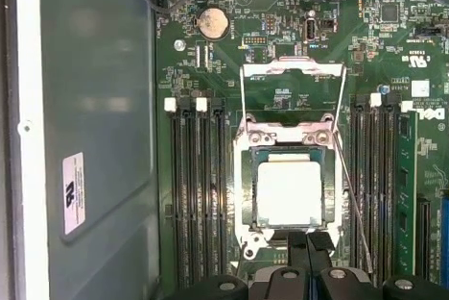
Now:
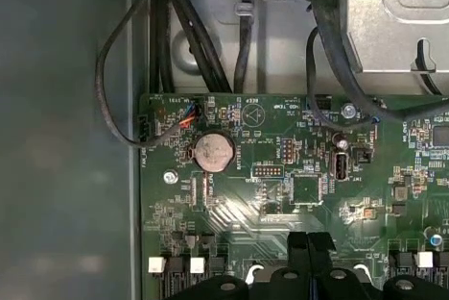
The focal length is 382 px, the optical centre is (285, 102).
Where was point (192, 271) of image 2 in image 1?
[197, 109]
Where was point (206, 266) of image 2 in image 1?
[209, 106]
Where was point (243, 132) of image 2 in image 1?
[235, 9]
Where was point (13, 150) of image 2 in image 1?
out of view
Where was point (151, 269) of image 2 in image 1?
[166, 108]
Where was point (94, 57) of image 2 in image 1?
out of view
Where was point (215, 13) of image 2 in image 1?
out of view
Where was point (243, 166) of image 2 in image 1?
[236, 36]
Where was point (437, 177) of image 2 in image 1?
[386, 45]
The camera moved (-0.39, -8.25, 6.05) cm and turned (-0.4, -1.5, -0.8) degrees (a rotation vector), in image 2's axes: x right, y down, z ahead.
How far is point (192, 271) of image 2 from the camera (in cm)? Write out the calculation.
Match in image 1: (197, 109)
Lens distortion: small
Corrected for the turn = (197, 109) rotated by (0.4, 1.5, 0.8) degrees = (207, 105)
Parallax in y = 105 - 271 = -166 px
Pixels from centre = 105 - 102 = 3 px
Depth = (focal length * move down - pixels from centre * move ahead) / parallax = (382 * (-8.25) - 3 * 6.05) / (-166) = (-3151.5 - 18.15) / (-166) = -3169.65 / (-166) = 19.1 cm
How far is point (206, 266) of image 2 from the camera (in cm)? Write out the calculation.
Match in image 1: (209, 106)
Lens distortion: small
Corrected for the turn = (209, 106) rotated by (0.4, 1.5, 0.8) degrees = (219, 102)
Parallax in y = 102 - 266 = -164 px
Pixels from centre = 102 - 102 = 0 px
Depth = (focal length * move down - pixels from centre * move ahead) / parallax = (382 * (-8.25) - 0 * 6.05) / (-164) = (-3151.5 - 0) / (-164) = -3151.5 / (-164) = 19.2 cm
